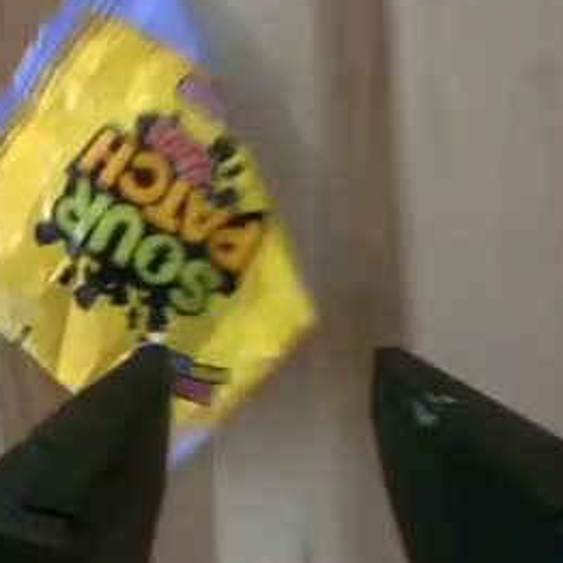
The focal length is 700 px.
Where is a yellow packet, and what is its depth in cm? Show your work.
Location: (114, 267)
Endpoints: (8, 85), (313, 309)
Size in the image = sqrt((313 - 8)^2 + (309 - 85)^2) = 378 px
Actual size: about 7.5 cm
Distance = focal length * actual size / size in the image = 700 * 7.5 / 378 = 13.9 cm
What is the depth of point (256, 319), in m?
0.133
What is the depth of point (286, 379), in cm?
14.8
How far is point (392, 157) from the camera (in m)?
0.148
